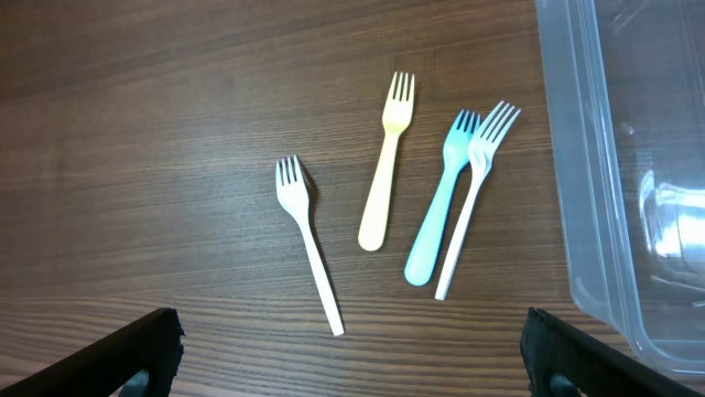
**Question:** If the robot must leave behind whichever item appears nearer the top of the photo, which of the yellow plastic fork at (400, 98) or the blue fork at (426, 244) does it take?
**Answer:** the blue fork

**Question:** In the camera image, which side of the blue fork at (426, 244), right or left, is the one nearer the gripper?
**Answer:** left

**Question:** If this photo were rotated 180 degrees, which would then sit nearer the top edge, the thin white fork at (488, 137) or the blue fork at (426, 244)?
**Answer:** the blue fork

